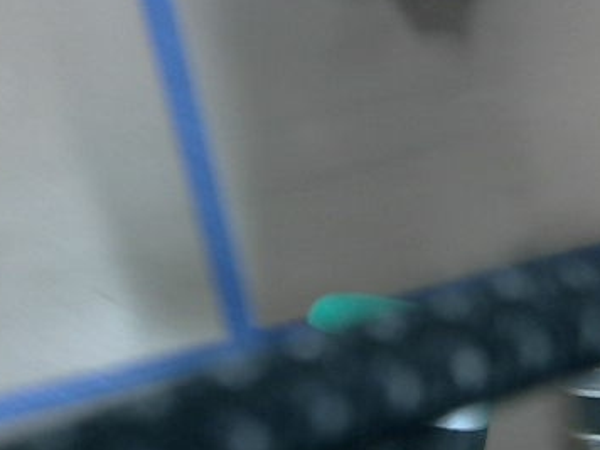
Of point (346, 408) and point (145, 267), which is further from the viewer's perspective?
point (145, 267)

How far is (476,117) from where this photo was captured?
0.868 ft

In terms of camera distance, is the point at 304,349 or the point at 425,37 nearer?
the point at 304,349

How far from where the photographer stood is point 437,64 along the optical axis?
0.862 ft

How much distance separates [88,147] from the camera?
9.96 inches

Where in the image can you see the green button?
(349, 310)

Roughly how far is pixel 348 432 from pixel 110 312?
0.505ft

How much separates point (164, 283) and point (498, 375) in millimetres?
150

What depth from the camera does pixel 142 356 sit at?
0.257m

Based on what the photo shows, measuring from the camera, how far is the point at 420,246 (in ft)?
0.867

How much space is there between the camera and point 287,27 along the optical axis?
0.845 ft

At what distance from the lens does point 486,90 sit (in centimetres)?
26.5

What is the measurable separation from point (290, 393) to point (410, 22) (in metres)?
0.176

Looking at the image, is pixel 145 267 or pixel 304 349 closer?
pixel 304 349

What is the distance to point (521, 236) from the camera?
268mm

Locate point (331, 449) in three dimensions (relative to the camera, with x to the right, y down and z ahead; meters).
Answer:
(0.005, 0.034, 0.118)

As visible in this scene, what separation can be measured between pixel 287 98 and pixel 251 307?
0.070 metres

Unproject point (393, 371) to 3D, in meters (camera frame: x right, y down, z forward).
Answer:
(0.015, 0.023, 0.121)
